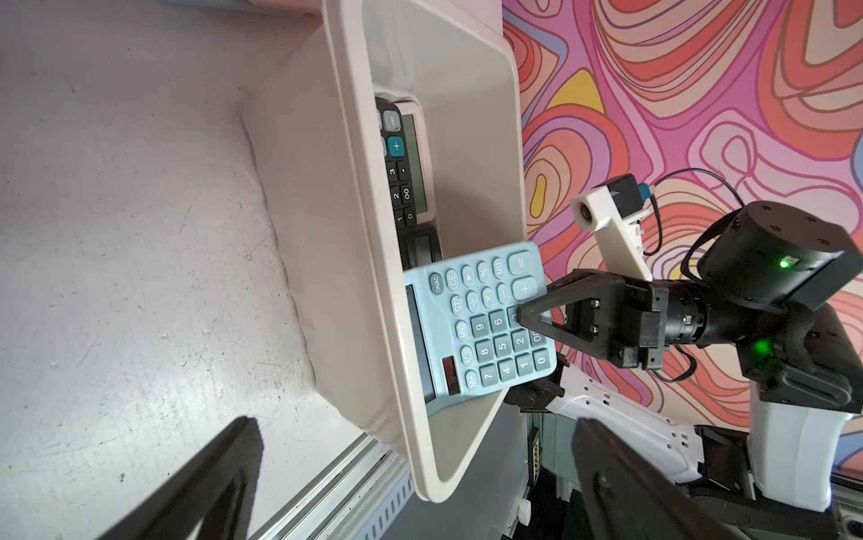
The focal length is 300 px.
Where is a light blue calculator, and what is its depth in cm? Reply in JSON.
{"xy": [481, 355], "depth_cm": 27.1}
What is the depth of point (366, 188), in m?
0.14
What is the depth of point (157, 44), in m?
0.18
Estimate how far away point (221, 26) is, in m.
0.21
